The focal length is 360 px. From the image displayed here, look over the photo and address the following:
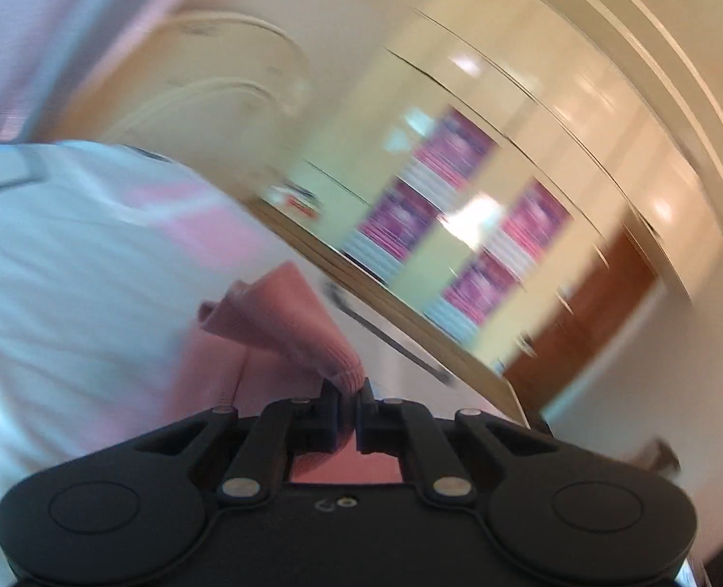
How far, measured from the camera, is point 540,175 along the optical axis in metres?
2.176

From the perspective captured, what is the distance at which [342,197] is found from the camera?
93.08 inches

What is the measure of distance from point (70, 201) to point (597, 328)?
3.806 metres

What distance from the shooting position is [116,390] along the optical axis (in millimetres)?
184

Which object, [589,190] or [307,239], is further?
[589,190]

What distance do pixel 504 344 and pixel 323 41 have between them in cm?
240.3

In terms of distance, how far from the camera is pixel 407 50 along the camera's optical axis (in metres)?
1.962

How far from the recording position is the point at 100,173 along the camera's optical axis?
12.61 inches

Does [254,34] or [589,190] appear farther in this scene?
[589,190]

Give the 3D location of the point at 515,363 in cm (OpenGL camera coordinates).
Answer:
(147.9, -66.8, -316.0)

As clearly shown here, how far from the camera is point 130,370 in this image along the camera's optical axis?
20.4 cm

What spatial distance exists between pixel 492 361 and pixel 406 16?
260.6 centimetres

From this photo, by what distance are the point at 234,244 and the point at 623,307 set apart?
12.149 feet

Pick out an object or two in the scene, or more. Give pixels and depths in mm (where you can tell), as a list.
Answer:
- patterned bedsheet (58, 262): 207 mm
- pink sleeve cuff (342, 371)

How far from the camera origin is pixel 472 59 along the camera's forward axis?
1944 mm

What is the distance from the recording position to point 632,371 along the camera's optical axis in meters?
2.598

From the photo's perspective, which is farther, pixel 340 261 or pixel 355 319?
pixel 340 261

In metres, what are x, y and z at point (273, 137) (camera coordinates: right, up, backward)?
(-0.392, 0.706, -1.464)
